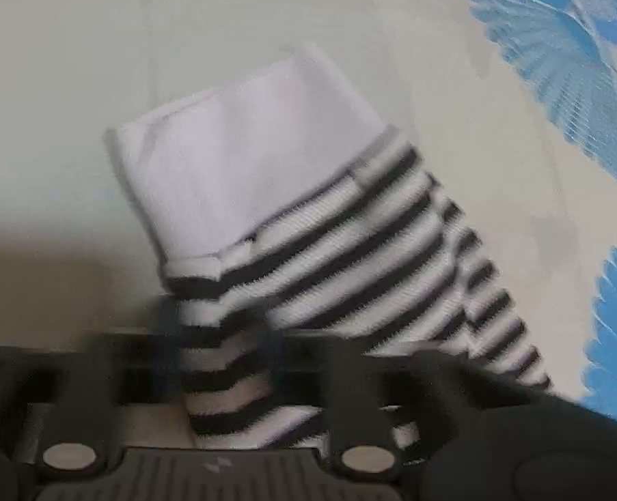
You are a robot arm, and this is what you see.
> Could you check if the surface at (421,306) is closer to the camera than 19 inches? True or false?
true
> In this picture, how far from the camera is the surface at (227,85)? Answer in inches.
7.7 inches
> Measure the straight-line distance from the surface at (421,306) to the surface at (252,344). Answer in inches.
2.7 inches
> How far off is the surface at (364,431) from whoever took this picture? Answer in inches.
2.8 inches
